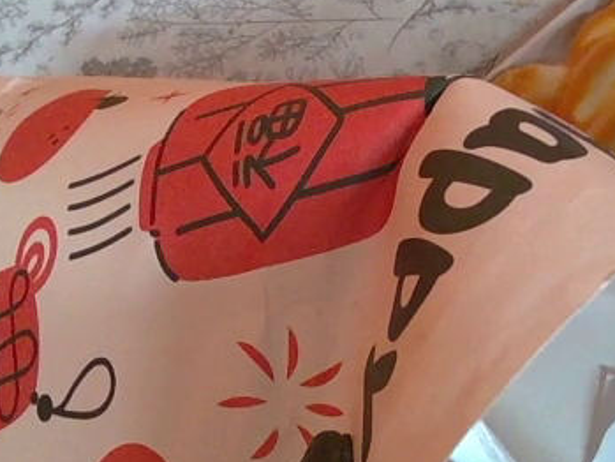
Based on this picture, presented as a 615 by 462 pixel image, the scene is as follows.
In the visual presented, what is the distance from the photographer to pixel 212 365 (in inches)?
5.93

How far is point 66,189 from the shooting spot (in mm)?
188

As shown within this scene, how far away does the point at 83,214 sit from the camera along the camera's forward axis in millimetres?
181

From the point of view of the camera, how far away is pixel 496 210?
0.095m

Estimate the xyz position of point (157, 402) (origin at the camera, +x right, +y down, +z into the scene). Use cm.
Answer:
(-3.3, 3.8, 15.5)

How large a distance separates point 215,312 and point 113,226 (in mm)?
40

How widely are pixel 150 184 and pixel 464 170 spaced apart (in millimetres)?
93

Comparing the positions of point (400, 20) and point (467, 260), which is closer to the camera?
point (467, 260)

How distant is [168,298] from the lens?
0.531ft

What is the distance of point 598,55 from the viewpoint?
0.964 feet

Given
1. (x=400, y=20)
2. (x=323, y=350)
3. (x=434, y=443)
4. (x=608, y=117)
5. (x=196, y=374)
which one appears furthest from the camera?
(x=400, y=20)

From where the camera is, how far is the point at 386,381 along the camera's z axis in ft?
0.297

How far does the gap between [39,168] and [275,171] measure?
8.3 centimetres

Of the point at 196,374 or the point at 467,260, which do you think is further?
the point at 196,374

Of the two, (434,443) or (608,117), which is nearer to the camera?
(434,443)

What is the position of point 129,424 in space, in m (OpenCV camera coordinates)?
(-0.040, 0.044, 0.158)

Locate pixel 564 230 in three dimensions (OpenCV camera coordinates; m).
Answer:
(0.033, 0.000, 0.086)

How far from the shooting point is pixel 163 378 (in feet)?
0.514

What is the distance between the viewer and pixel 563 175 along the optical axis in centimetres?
9.5

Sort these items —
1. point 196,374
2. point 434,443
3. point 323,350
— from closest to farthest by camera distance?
point 434,443 < point 323,350 < point 196,374

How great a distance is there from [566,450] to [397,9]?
259 mm
